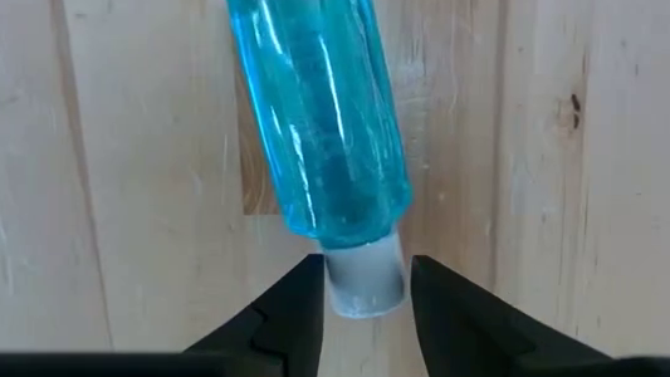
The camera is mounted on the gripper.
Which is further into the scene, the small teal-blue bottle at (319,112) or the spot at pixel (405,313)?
The spot at pixel (405,313) is the more distant one.

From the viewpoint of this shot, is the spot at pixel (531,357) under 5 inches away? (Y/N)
Y.

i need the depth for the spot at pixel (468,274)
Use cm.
Roughly 13.0 centimeters from the viewpoint.

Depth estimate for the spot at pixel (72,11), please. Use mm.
The depth is 109 millimeters.

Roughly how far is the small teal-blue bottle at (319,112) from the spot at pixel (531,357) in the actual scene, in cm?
roughly 6.6 centimeters

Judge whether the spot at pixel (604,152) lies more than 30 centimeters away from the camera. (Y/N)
N.

